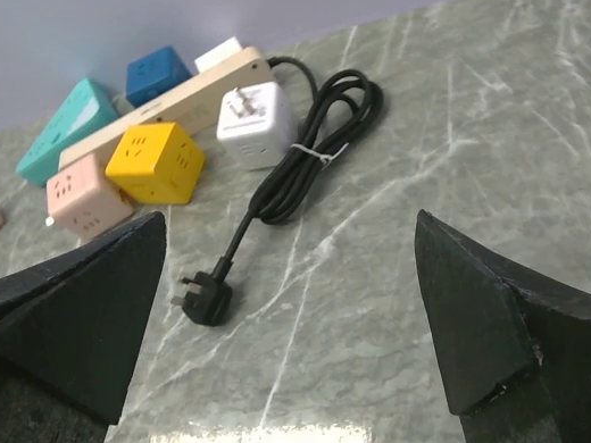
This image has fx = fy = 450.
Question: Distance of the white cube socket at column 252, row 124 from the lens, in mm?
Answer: 384 mm

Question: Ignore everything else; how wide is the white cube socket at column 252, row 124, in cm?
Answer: 7 cm

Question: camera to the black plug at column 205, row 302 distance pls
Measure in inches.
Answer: 13 in

